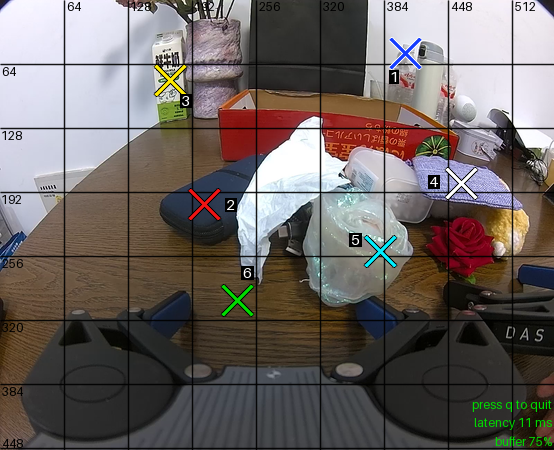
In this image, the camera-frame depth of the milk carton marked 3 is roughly 19.1 in.
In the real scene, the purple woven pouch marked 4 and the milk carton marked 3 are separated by 23.3 in, point to point.
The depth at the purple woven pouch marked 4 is 7.2 in.
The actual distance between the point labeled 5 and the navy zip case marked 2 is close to 5.3 in.
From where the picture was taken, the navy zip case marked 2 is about 7.6 in away.
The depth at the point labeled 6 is 6.2 in.
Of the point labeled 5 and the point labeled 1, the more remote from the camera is the point labeled 1.
